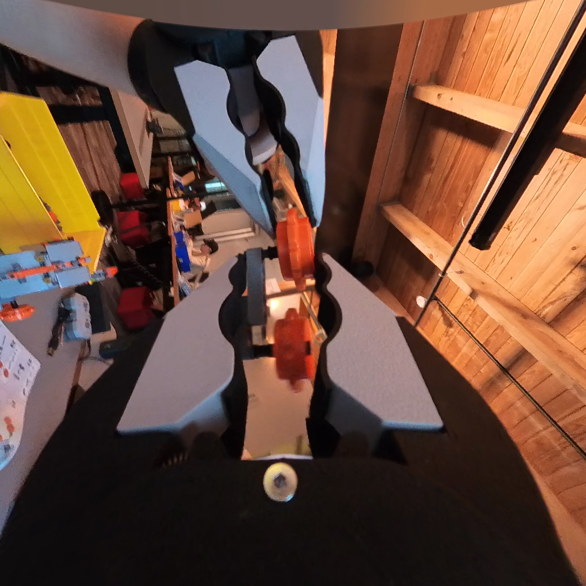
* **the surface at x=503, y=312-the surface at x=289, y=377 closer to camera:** surface at x=289, y=377
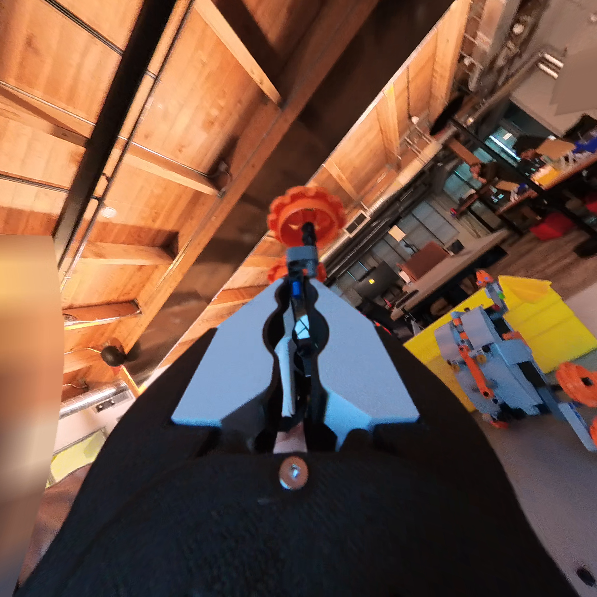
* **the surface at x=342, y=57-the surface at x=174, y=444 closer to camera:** surface at x=174, y=444
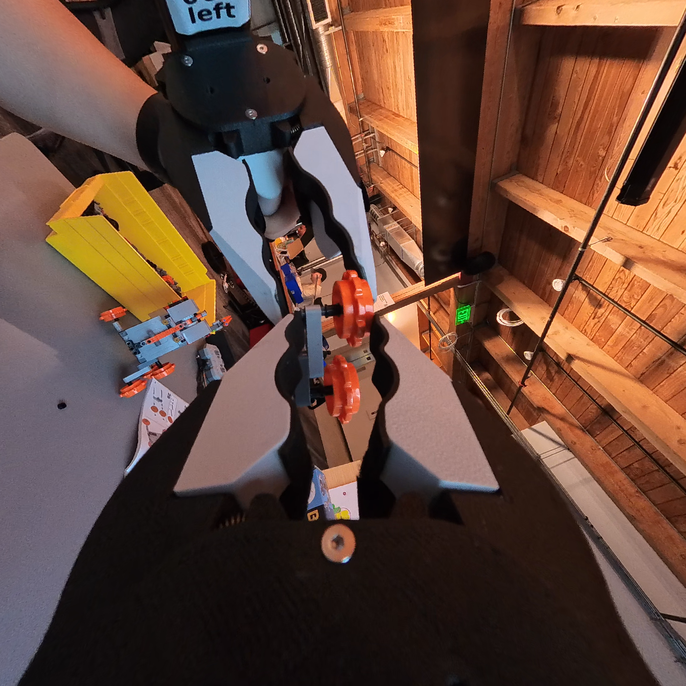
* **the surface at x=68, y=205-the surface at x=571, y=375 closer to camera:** surface at x=68, y=205
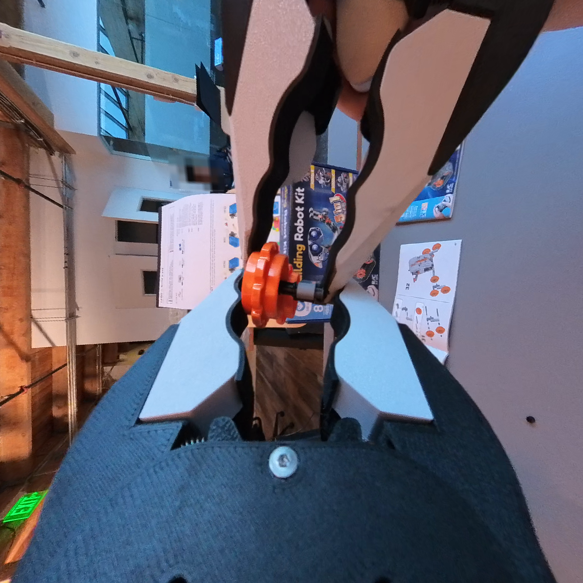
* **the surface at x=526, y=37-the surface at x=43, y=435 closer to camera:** surface at x=526, y=37
